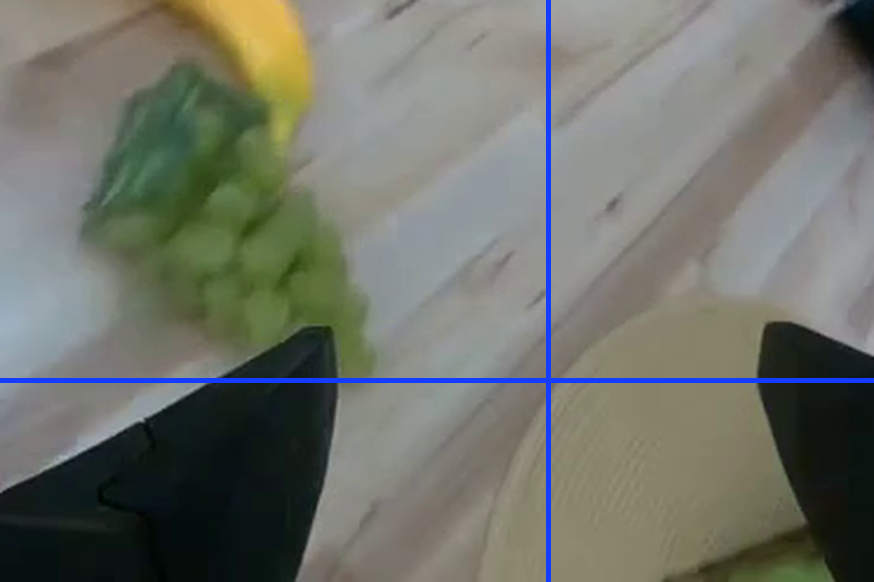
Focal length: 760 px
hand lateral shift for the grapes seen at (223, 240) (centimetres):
10.3 left
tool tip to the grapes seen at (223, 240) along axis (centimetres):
16.1
